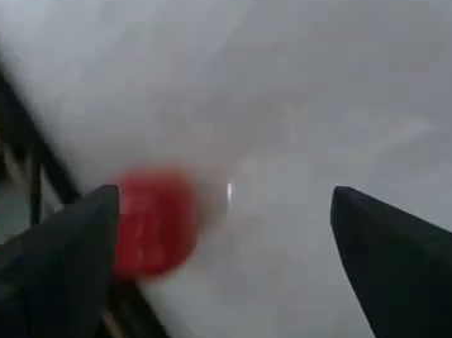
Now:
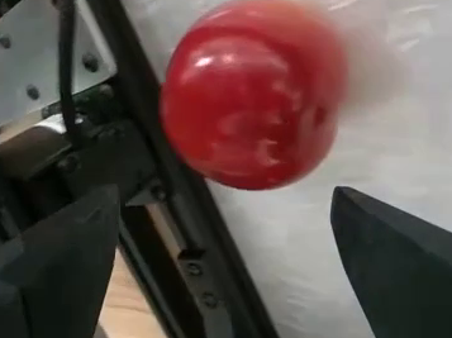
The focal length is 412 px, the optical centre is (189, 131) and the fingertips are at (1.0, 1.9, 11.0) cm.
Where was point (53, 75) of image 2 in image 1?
[27, 220]
